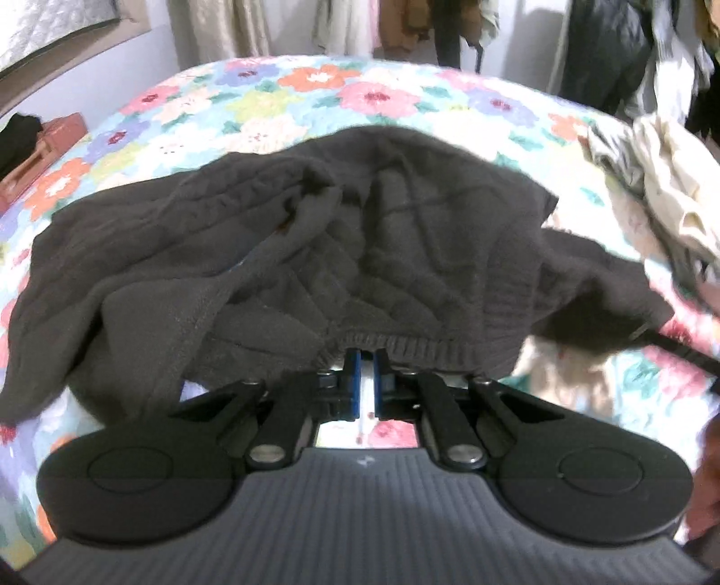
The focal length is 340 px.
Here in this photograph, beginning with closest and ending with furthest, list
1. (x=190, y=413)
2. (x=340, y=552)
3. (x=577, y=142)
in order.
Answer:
1. (x=340, y=552)
2. (x=190, y=413)
3. (x=577, y=142)

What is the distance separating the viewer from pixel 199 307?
0.205m

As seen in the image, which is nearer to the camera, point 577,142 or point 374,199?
point 374,199

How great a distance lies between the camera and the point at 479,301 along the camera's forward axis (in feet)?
0.676

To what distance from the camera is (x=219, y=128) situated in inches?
18.45

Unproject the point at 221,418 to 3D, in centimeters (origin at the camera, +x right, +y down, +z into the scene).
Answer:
(-3.4, 3.3, 7.0)

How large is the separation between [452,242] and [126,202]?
38.4cm

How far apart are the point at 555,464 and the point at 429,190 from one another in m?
0.255

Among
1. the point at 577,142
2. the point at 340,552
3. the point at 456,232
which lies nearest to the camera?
the point at 340,552

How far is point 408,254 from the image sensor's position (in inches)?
10.14

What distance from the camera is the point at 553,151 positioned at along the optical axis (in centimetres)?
46.2

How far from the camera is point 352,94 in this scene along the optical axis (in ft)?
1.774

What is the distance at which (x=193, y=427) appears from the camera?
0.212 feet

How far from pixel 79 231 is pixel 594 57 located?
1.337 meters

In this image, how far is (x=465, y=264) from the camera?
0.223 metres

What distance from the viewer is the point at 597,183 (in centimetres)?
41.1

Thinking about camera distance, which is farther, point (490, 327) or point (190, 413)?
point (490, 327)

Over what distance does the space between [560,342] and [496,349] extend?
10.3 centimetres

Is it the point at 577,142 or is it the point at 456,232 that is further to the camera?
the point at 577,142

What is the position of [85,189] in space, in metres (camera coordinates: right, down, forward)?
(-0.447, -0.145, 0.384)

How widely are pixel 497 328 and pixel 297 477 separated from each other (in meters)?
0.176

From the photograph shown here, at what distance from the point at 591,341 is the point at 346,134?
31.4 centimetres

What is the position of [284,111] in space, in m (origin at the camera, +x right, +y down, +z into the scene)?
(-0.134, -0.283, 0.502)
